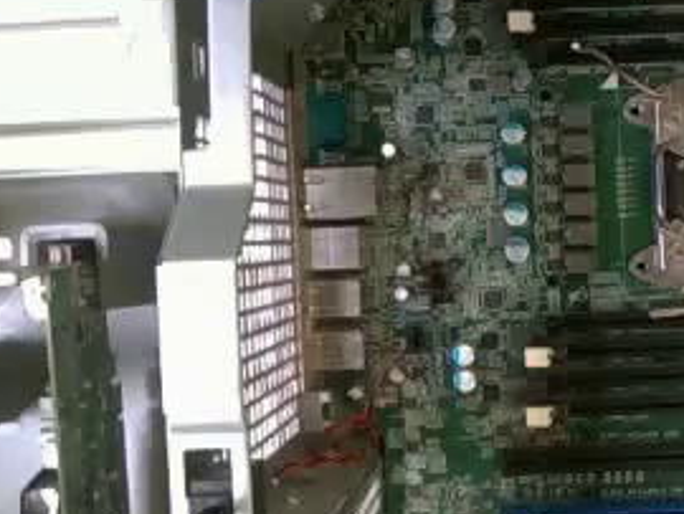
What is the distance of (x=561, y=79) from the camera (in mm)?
345

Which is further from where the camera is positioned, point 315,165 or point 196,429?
point 315,165

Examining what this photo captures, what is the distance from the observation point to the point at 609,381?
1.122ft

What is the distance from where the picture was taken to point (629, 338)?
1.115 feet

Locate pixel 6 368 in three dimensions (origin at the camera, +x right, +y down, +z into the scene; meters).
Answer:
(-0.120, 0.041, 0.390)

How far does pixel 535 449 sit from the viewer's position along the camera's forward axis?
1.139ft

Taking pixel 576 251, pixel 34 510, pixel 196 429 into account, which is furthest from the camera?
pixel 576 251

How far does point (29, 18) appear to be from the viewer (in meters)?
0.403

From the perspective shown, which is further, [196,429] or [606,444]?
[606,444]

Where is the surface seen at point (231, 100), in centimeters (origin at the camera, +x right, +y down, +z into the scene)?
(-2.3, -3.5, 22.8)

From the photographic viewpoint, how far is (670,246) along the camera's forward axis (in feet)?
1.098

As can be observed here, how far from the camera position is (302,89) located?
346 mm

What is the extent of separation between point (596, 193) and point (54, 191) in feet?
0.667

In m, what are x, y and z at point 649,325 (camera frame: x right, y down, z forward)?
(0.108, 0.024, 0.340)

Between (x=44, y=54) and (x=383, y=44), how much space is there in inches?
5.27

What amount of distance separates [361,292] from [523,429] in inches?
2.96

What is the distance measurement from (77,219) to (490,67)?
0.166 m

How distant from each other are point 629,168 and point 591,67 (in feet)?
0.125

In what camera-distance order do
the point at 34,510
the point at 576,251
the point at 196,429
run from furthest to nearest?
the point at 576,251 → the point at 34,510 → the point at 196,429

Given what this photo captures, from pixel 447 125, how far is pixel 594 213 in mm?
61

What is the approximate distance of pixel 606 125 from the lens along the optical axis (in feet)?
1.123

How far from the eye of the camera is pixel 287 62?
0.324 metres

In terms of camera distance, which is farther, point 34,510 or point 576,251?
point 576,251
